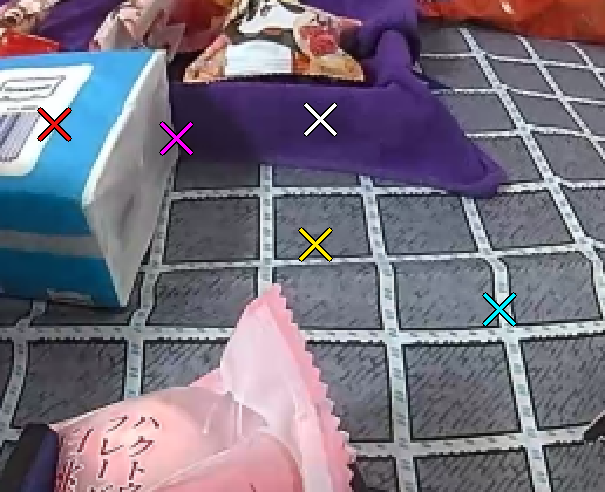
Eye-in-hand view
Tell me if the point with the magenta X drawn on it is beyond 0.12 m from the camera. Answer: yep
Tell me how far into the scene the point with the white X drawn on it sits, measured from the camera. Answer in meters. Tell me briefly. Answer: About 0.236 m.
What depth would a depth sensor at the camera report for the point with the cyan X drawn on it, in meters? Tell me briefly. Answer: About 0.199 m from the camera.
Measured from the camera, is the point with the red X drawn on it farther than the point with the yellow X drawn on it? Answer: nope
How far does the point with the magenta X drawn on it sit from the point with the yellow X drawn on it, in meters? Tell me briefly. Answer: 0.077 m
